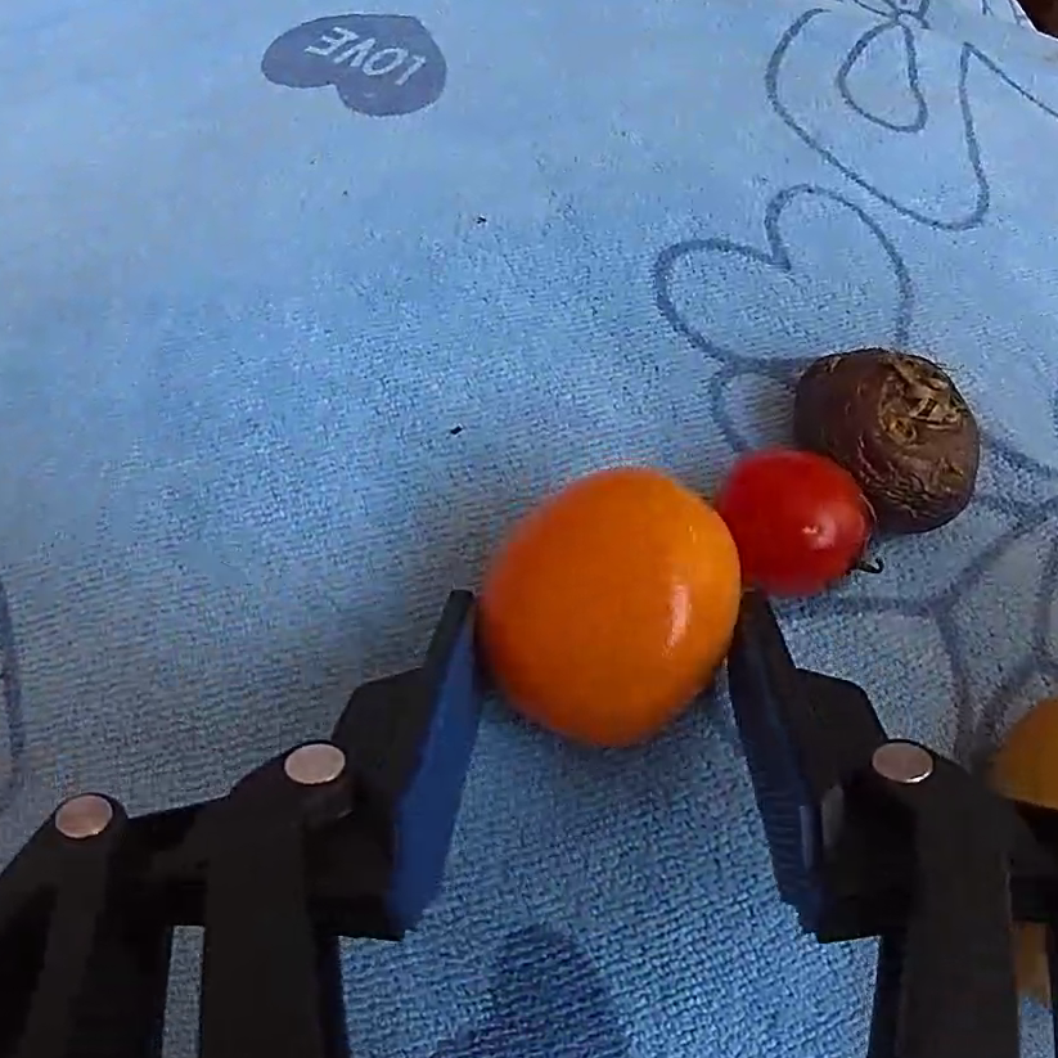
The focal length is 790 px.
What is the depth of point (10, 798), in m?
0.096
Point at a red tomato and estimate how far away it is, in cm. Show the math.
Pixel: (800, 518)
Endpoints: (768, 451), (826, 586)
Size in pixels = sqrt((826 - 768)**2 + (586 - 451)**2) = 147 px
Physical size ~ 2.6 cm
Depth = focal length * physical size / size in pixels = 790 * 2.6 / 147 = 14.0 cm
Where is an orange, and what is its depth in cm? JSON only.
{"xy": [607, 606], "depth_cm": 10.5}
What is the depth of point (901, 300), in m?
0.194
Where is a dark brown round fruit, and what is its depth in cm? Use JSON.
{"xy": [892, 419], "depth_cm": 14.4}
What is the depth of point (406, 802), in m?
0.075
